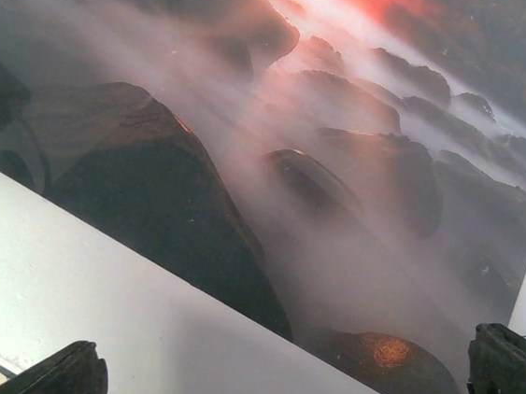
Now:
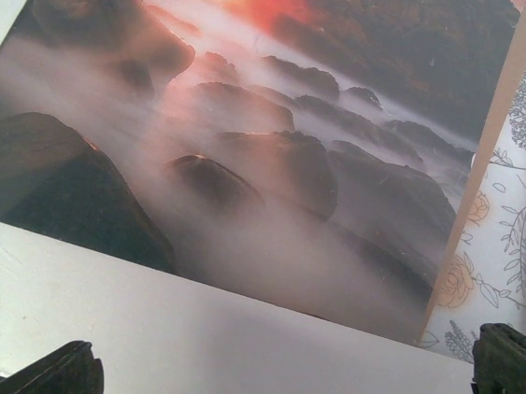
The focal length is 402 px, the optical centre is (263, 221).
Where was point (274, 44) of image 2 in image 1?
[384, 35]
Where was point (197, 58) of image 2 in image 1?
[302, 42]
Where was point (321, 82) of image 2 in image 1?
[432, 83]
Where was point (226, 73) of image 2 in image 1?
[332, 62]
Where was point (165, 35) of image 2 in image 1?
[269, 11]
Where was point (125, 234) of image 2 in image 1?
[213, 230]
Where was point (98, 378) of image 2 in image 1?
on the gripper
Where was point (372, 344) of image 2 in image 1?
hidden
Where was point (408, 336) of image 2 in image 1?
hidden
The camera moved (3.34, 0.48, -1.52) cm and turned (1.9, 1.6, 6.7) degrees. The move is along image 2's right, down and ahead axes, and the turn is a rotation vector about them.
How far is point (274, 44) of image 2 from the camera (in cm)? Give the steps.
Match in image 1: (384, 35)
Lens distortion: small
Corrected for the turn = (384, 35) rotated by (-1.9, -1.6, -6.7) degrees = (349, 40)
Disparity in x = 349 - 274 = 75 px
Pixels from centre = 349 - 263 = 86 px
Depth = (focal length * move right - pixels from centre * move ahead) / disparity = (402 * 3.34 - 86 * (-1.52)) / 75 = (1342.68 - (-130.72)) / 75 = 1473.4 / 75 = 19.6 cm
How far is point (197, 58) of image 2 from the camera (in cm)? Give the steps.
Match in image 1: (302, 42)
Lens distortion: small
Corrected for the turn = (302, 42) rotated by (-1.9, -1.6, -6.7) degrees = (270, 55)
Disparity in x = 270 - 197 = 73 px
Pixels from centre = 270 - 263 = 7 px
Depth = (focal length * move right - pixels from centre * move ahead) / disparity = (402 * 3.34 - 7 * (-1.52)) / 73 = (1342.68 - (-10.64)) / 73 = 1353.32 / 73 = 18.5 cm
